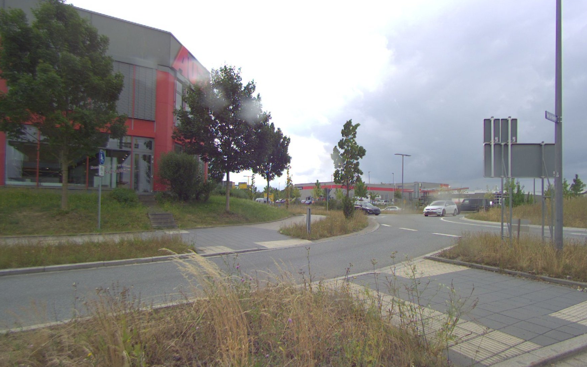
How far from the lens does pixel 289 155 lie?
3269cm

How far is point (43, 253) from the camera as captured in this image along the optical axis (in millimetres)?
7266

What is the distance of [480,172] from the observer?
29.2 feet

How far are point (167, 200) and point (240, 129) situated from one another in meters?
6.55

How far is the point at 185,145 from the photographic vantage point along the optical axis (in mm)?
16832

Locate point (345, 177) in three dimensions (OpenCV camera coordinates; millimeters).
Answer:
(3252, -362, 20724)

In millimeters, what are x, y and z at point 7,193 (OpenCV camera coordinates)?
(-13362, 465, 15239)

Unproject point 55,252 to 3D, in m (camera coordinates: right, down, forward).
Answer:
(-5.44, 1.51, 7.45)

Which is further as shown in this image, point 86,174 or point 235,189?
point 235,189

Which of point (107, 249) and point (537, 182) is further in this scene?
point (537, 182)

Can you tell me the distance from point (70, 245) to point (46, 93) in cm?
737

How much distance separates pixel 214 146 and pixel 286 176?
91.5 ft

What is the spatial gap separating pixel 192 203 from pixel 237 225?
5.77m

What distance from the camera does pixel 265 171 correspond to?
106 feet

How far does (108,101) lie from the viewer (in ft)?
48.5

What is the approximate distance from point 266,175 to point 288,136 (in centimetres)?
427

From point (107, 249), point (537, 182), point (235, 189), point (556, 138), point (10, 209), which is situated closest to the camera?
point (556, 138)

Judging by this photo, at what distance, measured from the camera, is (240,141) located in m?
18.2

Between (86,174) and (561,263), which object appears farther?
(86,174)

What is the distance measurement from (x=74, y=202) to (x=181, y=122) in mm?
6321

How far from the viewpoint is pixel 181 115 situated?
17474mm

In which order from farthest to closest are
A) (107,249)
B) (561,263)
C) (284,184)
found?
1. (284,184)
2. (107,249)
3. (561,263)

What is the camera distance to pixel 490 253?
7.23 m
